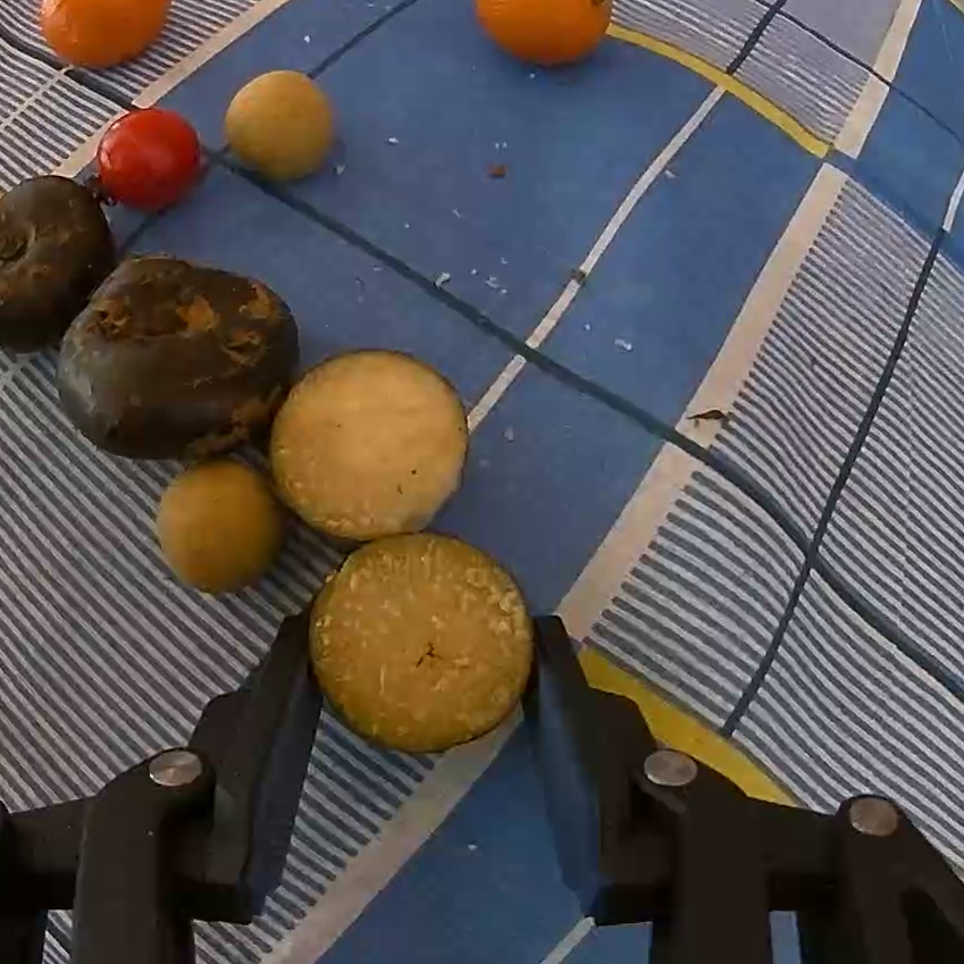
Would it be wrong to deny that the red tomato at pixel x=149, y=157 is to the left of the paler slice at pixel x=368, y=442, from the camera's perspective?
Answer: yes
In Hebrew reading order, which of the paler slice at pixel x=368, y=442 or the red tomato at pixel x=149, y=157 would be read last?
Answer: the red tomato
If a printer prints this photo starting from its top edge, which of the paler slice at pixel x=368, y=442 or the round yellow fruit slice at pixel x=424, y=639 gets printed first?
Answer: the paler slice
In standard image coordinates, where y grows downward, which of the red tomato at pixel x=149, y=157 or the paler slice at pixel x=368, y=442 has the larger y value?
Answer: the paler slice
